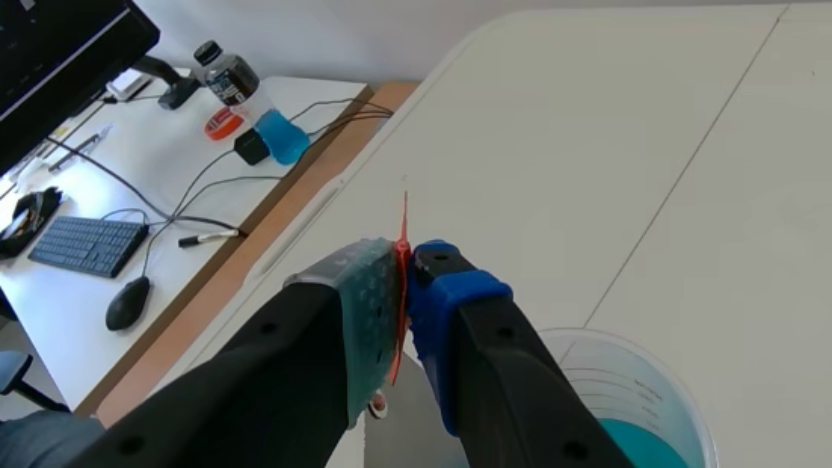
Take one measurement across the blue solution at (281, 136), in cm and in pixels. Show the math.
Actual span ≈ 8.6 cm
Edge pixels: (261, 117), (300, 155)
Span in pixels = √((300 − 261)² + (155 − 117)²) = 54 px
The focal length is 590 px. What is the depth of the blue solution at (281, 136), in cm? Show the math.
Depth = focal length × actual span / span in pixels = 590 × 8.6 / 54 = 94.0 cm
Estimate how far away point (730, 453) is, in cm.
24.4
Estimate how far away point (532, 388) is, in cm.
7.6
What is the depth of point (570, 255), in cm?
34.5
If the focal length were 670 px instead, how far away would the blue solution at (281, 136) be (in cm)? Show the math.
Depth = focal length × actual span / span in pixels = 670 × 8.6 / 54 = 106.7 cm
